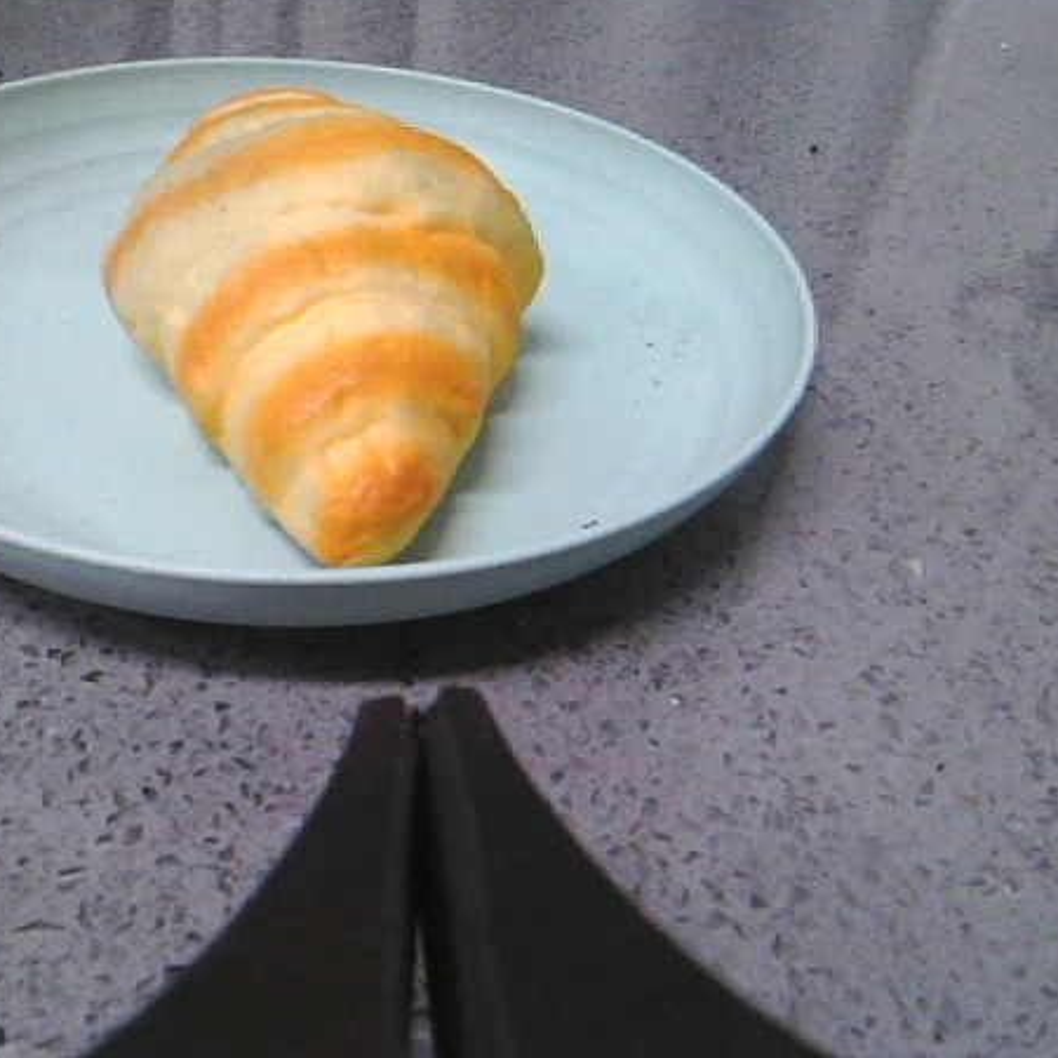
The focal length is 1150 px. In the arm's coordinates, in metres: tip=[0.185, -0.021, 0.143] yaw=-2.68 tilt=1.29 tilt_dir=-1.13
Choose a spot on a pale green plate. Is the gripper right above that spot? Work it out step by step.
Pale green plate: pixel (654, 424)
Going straight down, the gripper lands at: (418, 986)
Offset right in the picture ≈ 0.050 m
Offset up in the picture ≈ 0.116 m
Picture right, in the arm's axes = (cos(yaw), sin(yaw)) = (cos(-2.68), sin(-2.68)) = (-0.895, -0.445)
Picture up, in the arm's axes = (-sin(yaw), cos(yaw)) = (0.445, -0.895)
Move = offset right × picture right + offset up × picture up = 0.050 × (-0.895, -0.445) + 0.116 × (0.445, -0.895) = (0.007, -0.126) m
Target = tip + move = (0.185, -0.021) + (0.007, -0.126) = (0.192, -0.147) m
Distance to move = √(0.007² + (-0.126)²) = 0.126 m
Lined up (within 0.02 m)? 0.126 ≥ 0.02, so no
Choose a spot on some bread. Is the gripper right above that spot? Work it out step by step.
Bread: pixel (325, 318)
Going straight down, the gripper lands at: (418, 986)
Offset right in the picture ≈ -0.015 m
Offset up in the picture ≈ 0.095 m
Picture right, in the arm's axes = (cos(yaw), sin(yaw)) = (cos(-2.68), sin(-2.68)) = (-0.895, -0.445)
Picture up, in the arm's axes = (-sin(yaw), cos(yaw)) = (0.445, -0.895)
Move = offset right × picture right + offset up × picture up = -0.015 × (-0.895, -0.445) + 0.095 × (0.445, -0.895) = (0.056, -0.078) m
Target = tip + move = (0.185, -0.021) + (0.056, -0.078) = (0.241, -0.099) m
Distance to move = √(0.056² + (-0.078)²) = 0.096 m
Lined up (within 0.02 m)? 0.096 ≥ 0.02, so no
